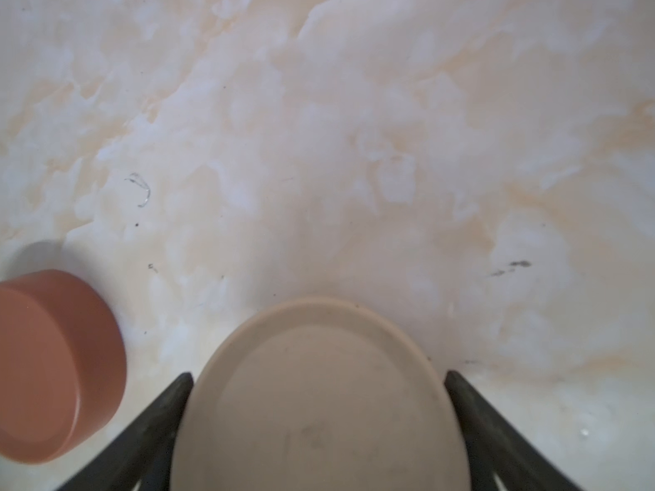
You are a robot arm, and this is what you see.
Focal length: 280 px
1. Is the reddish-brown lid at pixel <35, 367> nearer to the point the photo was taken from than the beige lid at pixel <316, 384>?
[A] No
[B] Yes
A
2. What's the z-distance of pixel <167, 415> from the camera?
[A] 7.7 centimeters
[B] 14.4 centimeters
A
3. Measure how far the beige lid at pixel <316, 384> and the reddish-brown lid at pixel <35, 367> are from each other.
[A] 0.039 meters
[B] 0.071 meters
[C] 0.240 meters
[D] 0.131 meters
D
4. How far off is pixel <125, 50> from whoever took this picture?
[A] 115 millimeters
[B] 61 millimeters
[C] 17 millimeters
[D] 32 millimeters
A
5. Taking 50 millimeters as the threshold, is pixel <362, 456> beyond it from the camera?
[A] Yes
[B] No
A
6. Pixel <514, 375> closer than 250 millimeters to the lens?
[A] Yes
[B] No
A
